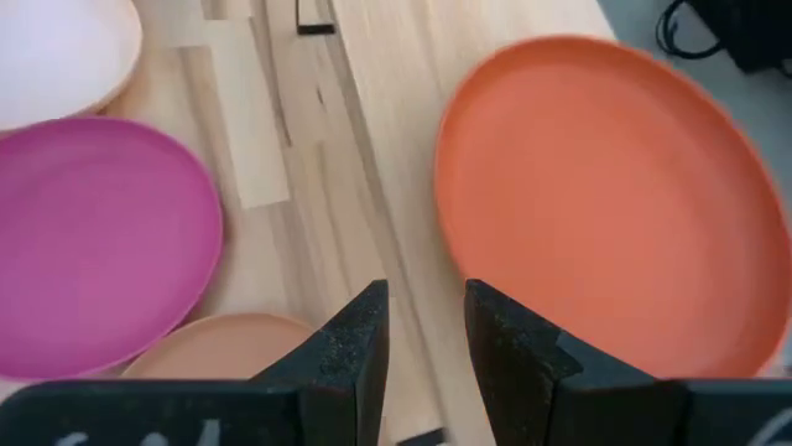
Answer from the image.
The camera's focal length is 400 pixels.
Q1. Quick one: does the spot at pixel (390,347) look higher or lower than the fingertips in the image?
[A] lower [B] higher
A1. A

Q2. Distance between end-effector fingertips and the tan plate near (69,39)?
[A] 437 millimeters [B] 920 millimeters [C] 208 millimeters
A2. A

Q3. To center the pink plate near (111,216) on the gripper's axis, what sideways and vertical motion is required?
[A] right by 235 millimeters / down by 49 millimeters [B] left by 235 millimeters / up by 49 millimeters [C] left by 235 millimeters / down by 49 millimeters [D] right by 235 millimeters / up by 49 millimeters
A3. C

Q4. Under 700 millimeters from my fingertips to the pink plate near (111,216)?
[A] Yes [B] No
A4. A

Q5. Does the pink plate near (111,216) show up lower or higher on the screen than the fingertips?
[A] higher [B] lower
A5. A

